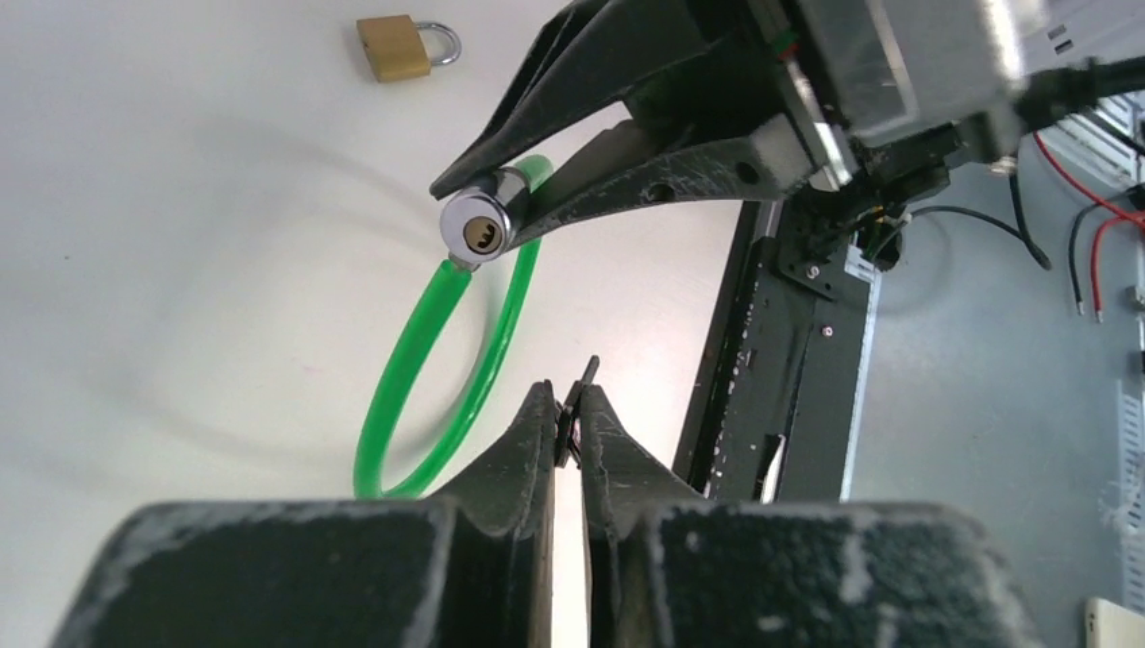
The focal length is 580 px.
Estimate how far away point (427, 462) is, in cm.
37.0
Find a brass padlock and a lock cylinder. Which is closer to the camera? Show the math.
Brass padlock: pixel (392, 34), depth ≈ 42.1 cm
Lock cylinder: pixel (482, 212), depth ≈ 16.5 cm
Compare the depths: 16.5 < 42.1
Closer to the camera: lock cylinder
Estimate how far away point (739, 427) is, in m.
0.454
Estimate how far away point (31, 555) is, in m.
0.296
